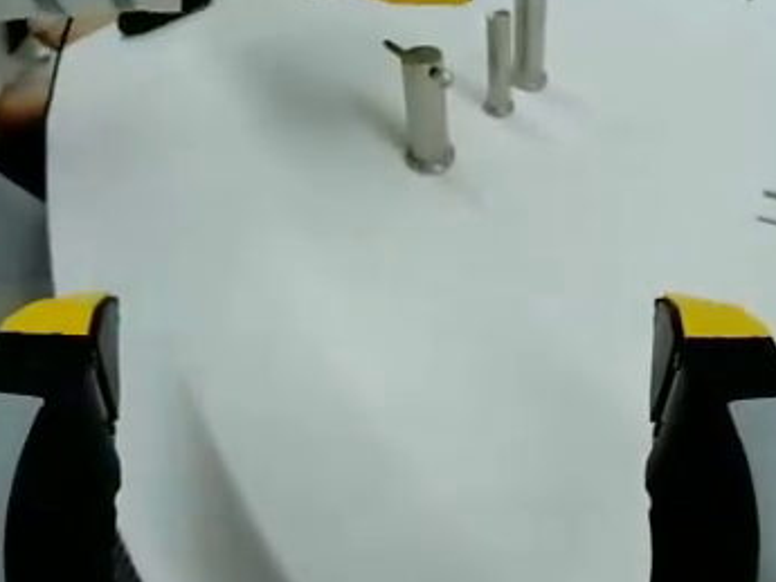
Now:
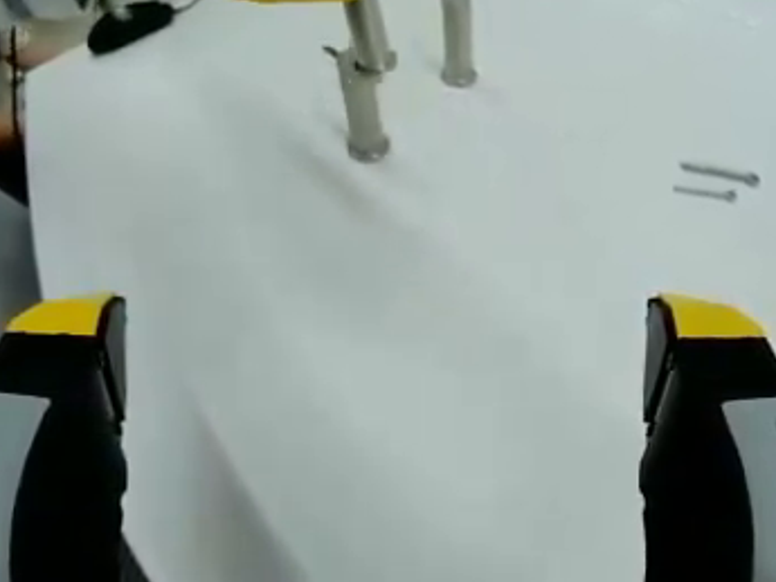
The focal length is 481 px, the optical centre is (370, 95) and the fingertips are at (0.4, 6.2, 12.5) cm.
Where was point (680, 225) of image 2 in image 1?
[761, 256]
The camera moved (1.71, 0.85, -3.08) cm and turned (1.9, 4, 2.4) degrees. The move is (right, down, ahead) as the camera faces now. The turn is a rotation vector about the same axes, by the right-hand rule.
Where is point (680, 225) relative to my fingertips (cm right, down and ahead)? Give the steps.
Same point in image 1: (761, 256)
Lens distortion: too large to triangulate
Estimated depth ≈ 20.1 cm
Right of the camera ≈ 15.7 cm
Down from the camera ≈ 6.6 cm
From the fingertips = (right, down, depth) − fingertips = (15.7, 6.6, 20.1) − (0.4, 6.2, 12.5) = (15.3, 0.4, 7.6) cm
Would closing now pinch that exact spot? no
